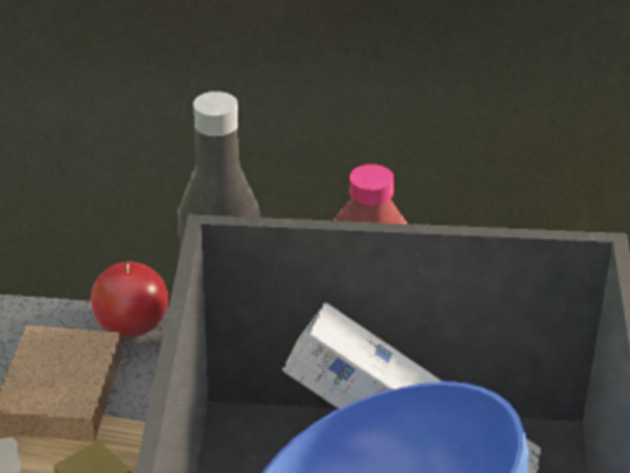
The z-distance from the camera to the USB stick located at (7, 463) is 42.7 inches.
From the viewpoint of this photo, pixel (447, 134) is 57.3 inches away.
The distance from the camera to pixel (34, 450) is 43.6 inches.
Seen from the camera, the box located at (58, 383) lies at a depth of 44.5 inches.
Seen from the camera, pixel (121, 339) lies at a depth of 46.6 inches.
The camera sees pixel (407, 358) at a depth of 41.8 inches.
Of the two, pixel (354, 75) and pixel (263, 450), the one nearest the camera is pixel (263, 450).
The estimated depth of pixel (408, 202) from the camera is 59.3 inches.
